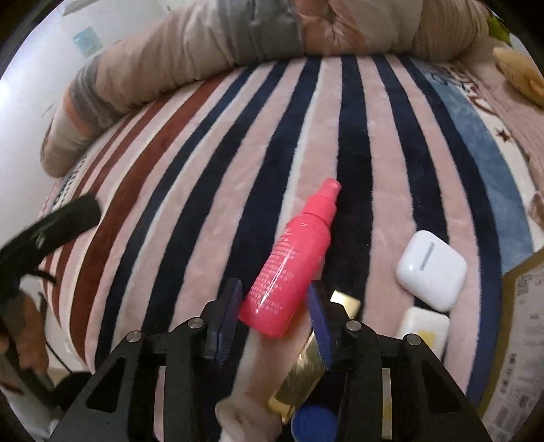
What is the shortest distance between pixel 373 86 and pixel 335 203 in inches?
9.09

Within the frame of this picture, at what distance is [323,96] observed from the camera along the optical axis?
23.4 centimetres

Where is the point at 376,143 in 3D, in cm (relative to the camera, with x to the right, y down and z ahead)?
(10.2, -8.6, 17.3)

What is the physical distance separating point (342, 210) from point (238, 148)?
13.4 centimetres

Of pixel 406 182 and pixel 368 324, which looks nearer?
pixel 368 324

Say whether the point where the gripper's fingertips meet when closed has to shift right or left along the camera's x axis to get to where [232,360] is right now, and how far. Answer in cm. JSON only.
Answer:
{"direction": "left", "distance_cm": 2.8}

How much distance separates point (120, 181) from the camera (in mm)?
271

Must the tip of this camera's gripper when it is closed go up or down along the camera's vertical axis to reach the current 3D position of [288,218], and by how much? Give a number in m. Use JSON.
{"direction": "up", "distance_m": 0.047}

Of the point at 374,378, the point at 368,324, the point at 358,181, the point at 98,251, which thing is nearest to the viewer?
the point at 374,378

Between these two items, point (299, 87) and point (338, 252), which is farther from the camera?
point (299, 87)

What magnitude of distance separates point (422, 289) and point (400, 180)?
0.310ft

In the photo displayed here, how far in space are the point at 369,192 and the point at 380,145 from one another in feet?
0.205

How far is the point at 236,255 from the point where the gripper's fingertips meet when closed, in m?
0.044

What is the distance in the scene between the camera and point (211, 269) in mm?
157

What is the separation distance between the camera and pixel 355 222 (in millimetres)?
144

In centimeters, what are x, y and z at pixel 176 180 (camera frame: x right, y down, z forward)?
(-11.1, -6.0, 22.1)

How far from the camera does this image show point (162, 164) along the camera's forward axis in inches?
9.87

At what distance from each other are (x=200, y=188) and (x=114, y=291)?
14.9cm

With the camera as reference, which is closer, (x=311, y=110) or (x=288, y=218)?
(x=288, y=218)

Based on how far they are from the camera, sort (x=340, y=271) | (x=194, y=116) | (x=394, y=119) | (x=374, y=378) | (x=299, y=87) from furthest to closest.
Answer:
(x=194, y=116)
(x=299, y=87)
(x=394, y=119)
(x=340, y=271)
(x=374, y=378)

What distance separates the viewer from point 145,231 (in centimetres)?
19.7

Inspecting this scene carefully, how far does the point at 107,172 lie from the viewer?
0.311 m

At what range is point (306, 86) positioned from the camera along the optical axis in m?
0.259

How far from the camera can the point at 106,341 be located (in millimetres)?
148

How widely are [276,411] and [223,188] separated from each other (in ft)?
0.607

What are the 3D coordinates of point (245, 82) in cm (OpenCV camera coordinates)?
(-5.0, -28.3, 32.0)

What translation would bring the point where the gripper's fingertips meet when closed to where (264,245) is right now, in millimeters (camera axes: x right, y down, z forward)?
(-6, -26, 26)
